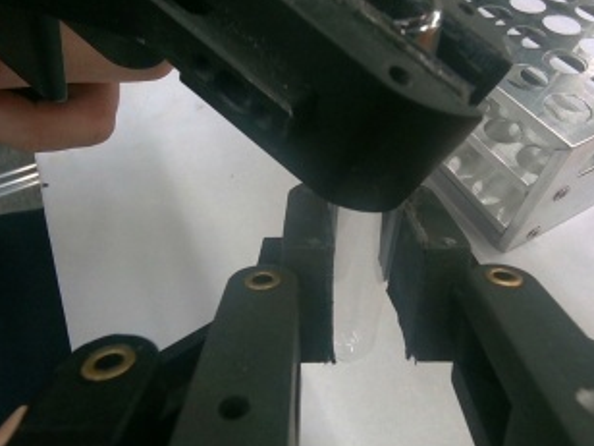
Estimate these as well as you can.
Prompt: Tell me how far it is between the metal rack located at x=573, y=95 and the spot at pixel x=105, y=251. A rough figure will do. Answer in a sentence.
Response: Measured point to point, the metal rack located at x=573, y=95 and the spot at pixel x=105, y=251 are 9 in apart.

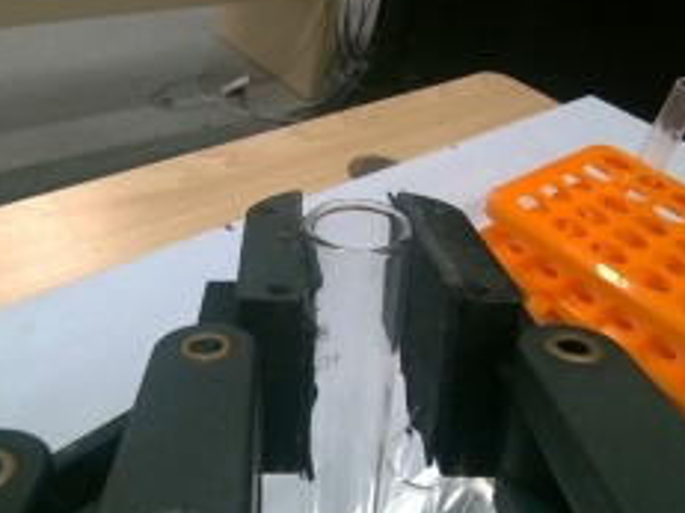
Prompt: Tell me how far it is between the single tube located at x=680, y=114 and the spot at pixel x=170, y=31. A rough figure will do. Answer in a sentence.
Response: Measured point to point, the single tube located at x=680, y=114 and the spot at pixel x=170, y=31 are 83 in apart.

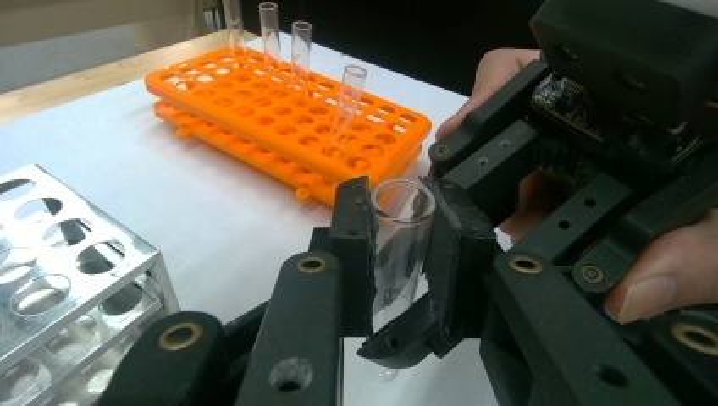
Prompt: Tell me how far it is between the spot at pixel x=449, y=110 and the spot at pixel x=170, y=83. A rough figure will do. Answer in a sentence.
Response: Measured point to point, the spot at pixel x=449, y=110 and the spot at pixel x=170, y=83 are 12 in apart.

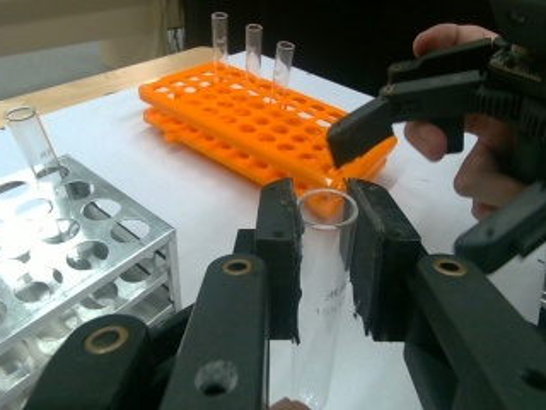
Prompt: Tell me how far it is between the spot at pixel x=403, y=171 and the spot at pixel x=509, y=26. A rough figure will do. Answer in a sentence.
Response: Measured point to point, the spot at pixel x=403, y=171 and the spot at pixel x=509, y=26 are 10 in apart.

